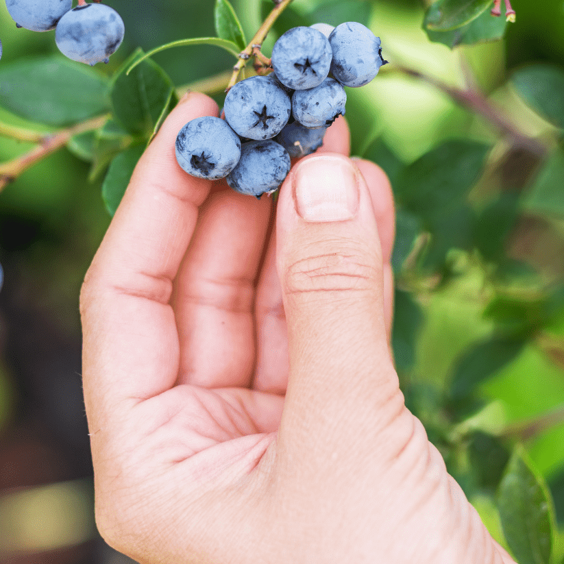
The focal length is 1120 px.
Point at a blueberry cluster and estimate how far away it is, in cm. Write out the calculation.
Position in the image: (281, 108)
Endpoints: (197, 177), (370, 31)
Apparent size = √((370 - 197)² + (177 - 31)²) = 226 px
Actual size ≈ 3.9 cm
Depth = focal length × actual size / apparent size = 1120 × 3.9 / 226 = 19.3 cm
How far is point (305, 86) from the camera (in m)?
0.19
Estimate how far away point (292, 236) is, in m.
0.20
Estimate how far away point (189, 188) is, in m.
0.21
